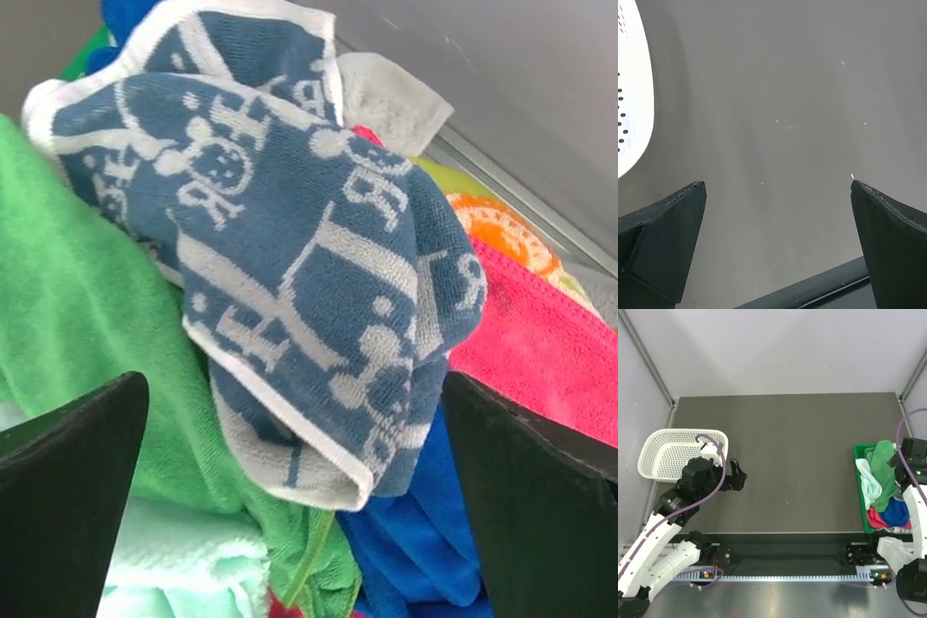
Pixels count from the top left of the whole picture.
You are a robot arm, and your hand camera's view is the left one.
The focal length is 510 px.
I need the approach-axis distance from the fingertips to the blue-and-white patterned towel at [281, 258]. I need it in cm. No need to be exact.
The blue-and-white patterned towel at [281, 258]: 5 cm.
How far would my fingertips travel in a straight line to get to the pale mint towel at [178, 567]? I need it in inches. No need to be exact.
Close to 4 in.
